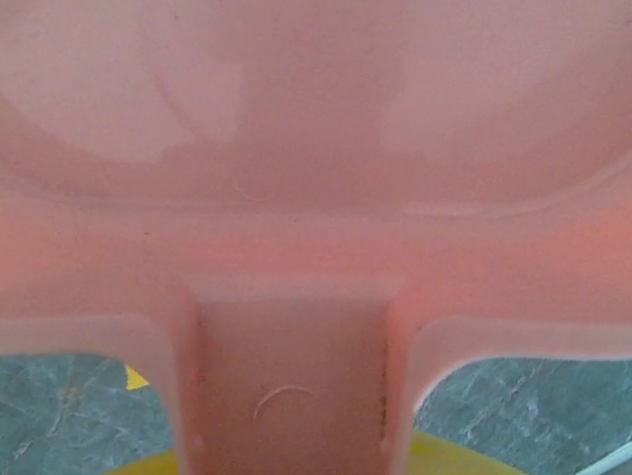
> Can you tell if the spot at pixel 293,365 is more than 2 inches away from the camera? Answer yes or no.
yes
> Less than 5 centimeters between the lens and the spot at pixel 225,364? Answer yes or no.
no
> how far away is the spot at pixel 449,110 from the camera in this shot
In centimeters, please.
8.1 centimeters
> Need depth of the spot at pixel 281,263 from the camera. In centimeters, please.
6.7 centimeters
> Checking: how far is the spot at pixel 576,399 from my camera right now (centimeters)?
25.7 centimeters
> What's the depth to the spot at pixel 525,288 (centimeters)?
6.7 centimeters
